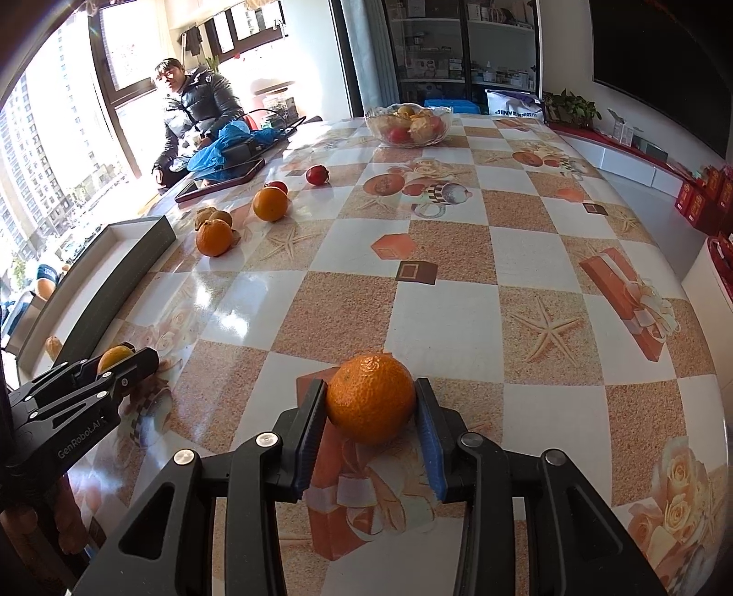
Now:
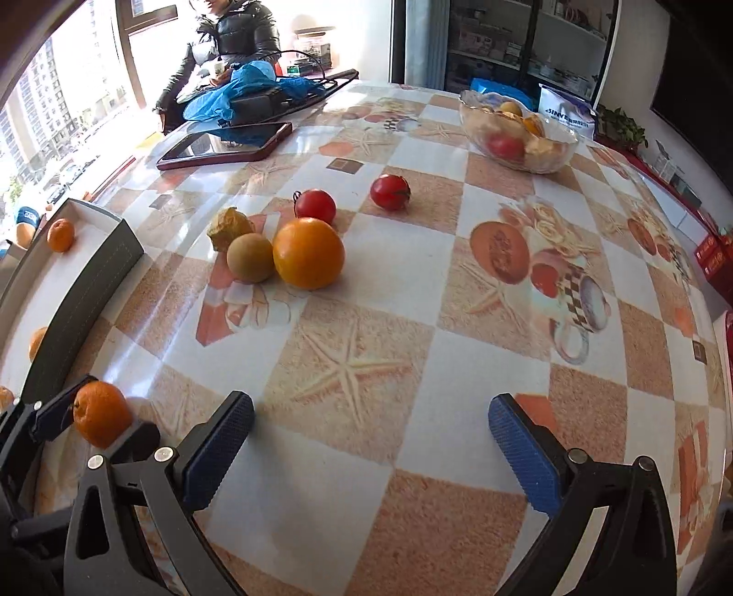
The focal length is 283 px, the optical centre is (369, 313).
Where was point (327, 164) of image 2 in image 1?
[285, 174]
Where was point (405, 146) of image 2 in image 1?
[336, 155]
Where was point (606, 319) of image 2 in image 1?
[466, 198]
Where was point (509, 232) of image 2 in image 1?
[392, 176]
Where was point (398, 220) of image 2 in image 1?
[324, 187]
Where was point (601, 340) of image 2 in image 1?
[459, 207]
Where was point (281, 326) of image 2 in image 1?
[258, 238]
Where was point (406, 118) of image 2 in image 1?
[340, 140]
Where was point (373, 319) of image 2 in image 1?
[303, 224]
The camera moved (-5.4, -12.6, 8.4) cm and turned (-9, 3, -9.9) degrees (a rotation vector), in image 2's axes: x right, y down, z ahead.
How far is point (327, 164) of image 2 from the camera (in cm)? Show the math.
In image 1: (285, 174)
Lens distortion: too large to triangulate
Estimated depth ≈ 20.3 cm
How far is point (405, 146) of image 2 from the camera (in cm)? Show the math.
In image 1: (336, 155)
Lens distortion: too large to triangulate
Estimated depth ≈ 22.0 cm
